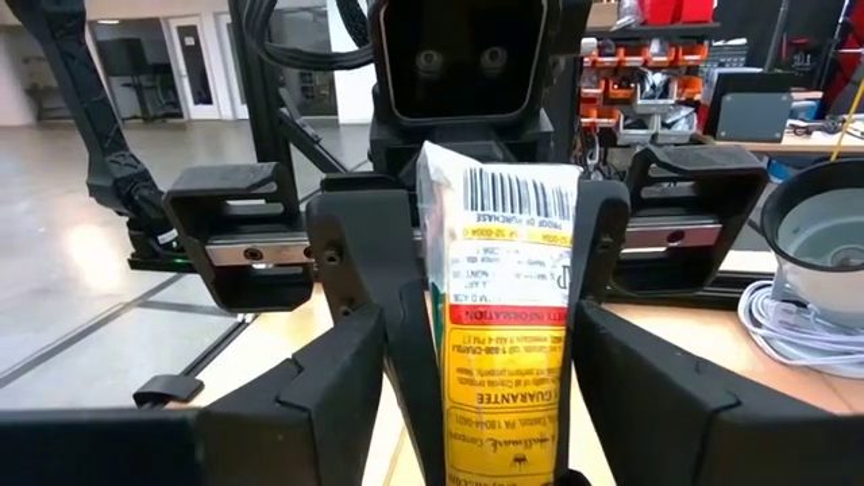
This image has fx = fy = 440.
jaws-to-packet @ x=496, y=207 translation (metres; count left and down and forward as positive)	-0.002, -0.032, -0.011
